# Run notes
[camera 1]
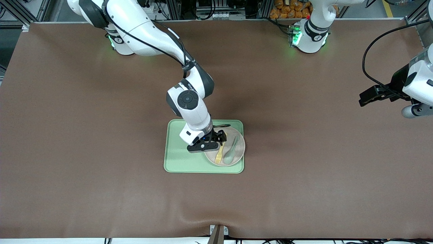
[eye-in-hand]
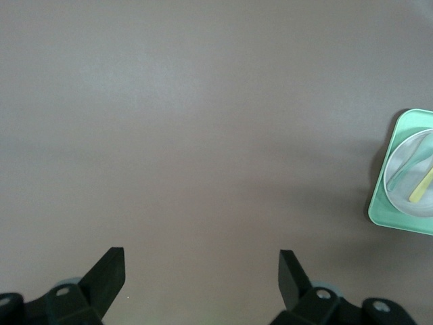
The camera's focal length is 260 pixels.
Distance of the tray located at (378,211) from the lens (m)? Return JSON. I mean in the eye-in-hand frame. {"value_m": 0.590}
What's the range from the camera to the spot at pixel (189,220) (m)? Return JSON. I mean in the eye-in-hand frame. {"value_m": 0.617}
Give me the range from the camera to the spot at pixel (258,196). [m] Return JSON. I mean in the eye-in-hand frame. {"value_m": 0.599}
